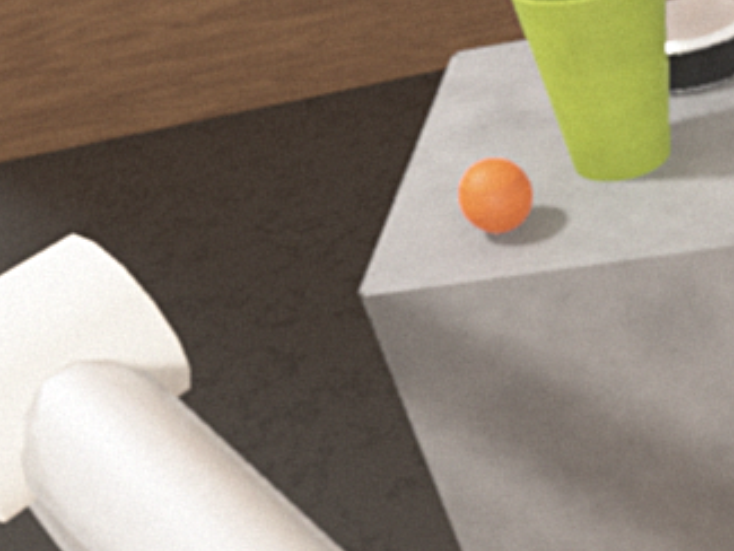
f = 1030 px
Question: Let me know the depth of the ball @ 495,195.
A. 52.7 cm
B. 75.7 cm
Answer: A. 52.7 cm

Question: Distance of the can @ 708,41 from the lens?
A. 125.7 cm
B. 60.3 cm
Answer: B. 60.3 cm

Question: Give me the range from the camera to the point at 224,407.
A. 446.7 cm
B. 273.0 cm
C. 166.9 cm
Answer: B. 273.0 cm

Question: Is the point at 278,328 more in the foreground than the point at 59,407?
A. No
B. Yes
Answer: A. No

Question: Looking from the camera, how much further away is the point at 549,186 than the point at 32,491?
A. 40.5 cm
B. 24.8 cm
C. 15.2 cm
Answer: B. 24.8 cm

Question: Give the 3D distance separating the ball @ 495,195 and the can @ 708,41.
A. 5.5 cm
B. 34.7 cm
C. 18.8 cm
D. 10.2 cm
Answer: C. 18.8 cm

Question: Is the point at 516,53 out past 100 cm from the camera?
A. Yes
B. No
Answer: B. No

Question: Taking depth into account, what's the distance between the point at 224,407 and the point at 278,328?
A. 9.3 cm
B. 32.8 cm
C. 17.4 cm
Answer: B. 32.8 cm

